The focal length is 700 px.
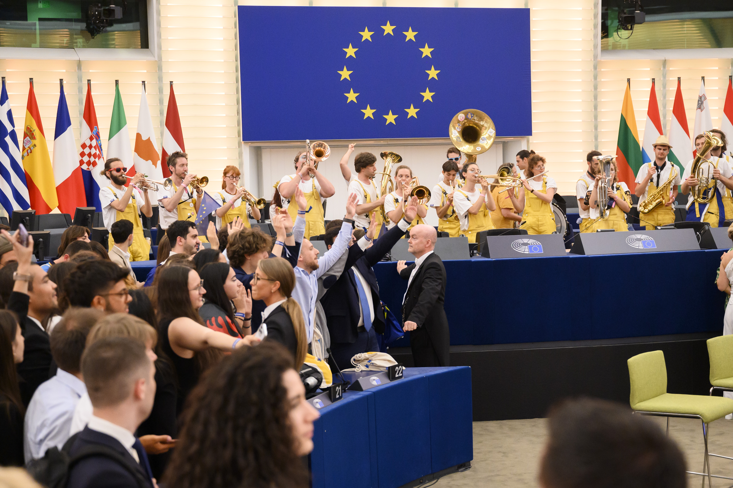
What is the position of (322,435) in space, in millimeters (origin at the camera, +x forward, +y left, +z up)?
(3586, 226, -985)

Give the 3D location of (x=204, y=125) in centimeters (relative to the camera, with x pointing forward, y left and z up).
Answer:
(1273, 297, 216)

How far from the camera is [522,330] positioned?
6.10 meters

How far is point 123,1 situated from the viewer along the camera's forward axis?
12.5 m

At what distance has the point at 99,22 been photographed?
1210 cm

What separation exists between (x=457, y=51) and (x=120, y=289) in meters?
10.7

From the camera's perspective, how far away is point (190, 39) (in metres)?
12.6

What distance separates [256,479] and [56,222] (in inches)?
338

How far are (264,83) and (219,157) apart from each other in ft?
5.56

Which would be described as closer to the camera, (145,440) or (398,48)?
(145,440)

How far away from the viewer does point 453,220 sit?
26.8 ft

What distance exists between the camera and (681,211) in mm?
10258

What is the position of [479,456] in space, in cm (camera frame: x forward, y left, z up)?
(524, -85, -160)

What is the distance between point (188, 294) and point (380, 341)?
2784mm

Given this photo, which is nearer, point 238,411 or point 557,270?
point 238,411

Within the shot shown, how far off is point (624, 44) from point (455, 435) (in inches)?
446

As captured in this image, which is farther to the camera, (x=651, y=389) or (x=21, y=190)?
(x=21, y=190)

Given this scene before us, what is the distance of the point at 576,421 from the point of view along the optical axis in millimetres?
1187

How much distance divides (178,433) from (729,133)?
12672 mm

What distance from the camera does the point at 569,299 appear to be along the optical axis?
6176mm

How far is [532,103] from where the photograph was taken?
1362 centimetres

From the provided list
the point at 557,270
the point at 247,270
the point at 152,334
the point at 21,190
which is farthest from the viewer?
the point at 21,190

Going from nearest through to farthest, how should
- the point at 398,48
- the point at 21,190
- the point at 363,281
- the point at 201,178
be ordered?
the point at 363,281
the point at 201,178
the point at 21,190
the point at 398,48
